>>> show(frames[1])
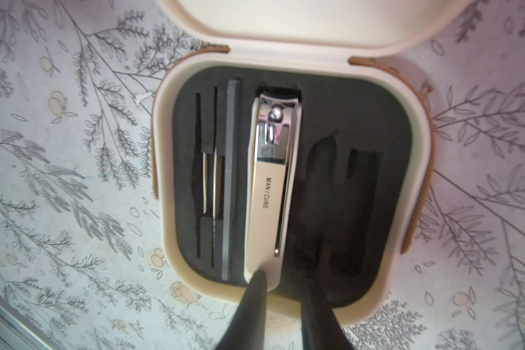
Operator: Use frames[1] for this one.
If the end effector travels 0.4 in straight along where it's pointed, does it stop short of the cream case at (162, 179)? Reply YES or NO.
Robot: YES
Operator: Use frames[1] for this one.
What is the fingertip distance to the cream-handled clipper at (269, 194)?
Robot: Straight-line range from the fingertips to the cream-handled clipper at (269, 194): 1.6 in.
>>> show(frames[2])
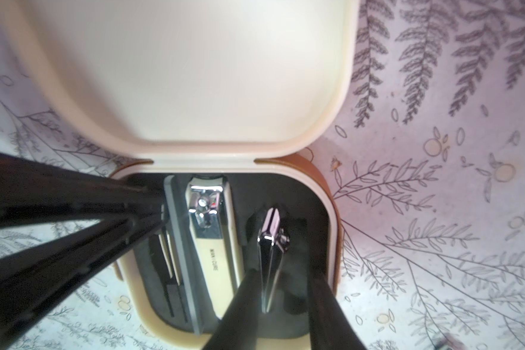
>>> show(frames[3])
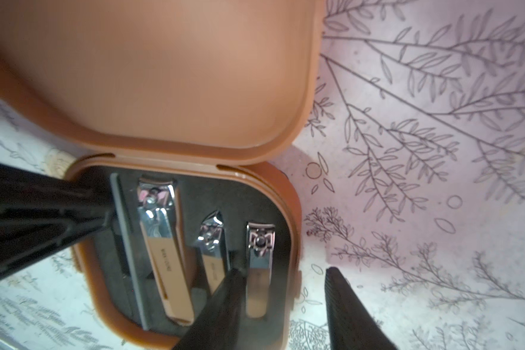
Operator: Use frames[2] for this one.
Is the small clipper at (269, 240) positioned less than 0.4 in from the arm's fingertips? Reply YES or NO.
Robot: NO
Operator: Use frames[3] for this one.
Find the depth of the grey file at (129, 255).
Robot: Measured from the camera, the grey file at (129, 255) is 4.0 in away.
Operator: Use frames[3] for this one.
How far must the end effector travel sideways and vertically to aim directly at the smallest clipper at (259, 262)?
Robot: In the wrist camera view, aligning the jaws with the smallest clipper at (259, 262) takes a move of 0.4 in left and 0.4 in up.
